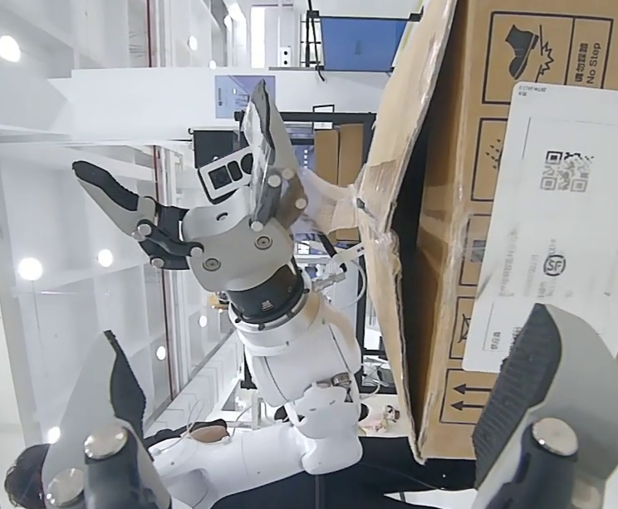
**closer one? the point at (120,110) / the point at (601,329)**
the point at (601,329)

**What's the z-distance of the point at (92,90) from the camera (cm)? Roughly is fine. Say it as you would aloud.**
four hundred twenty-eight centimetres

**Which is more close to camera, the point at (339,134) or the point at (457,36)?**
the point at (457,36)

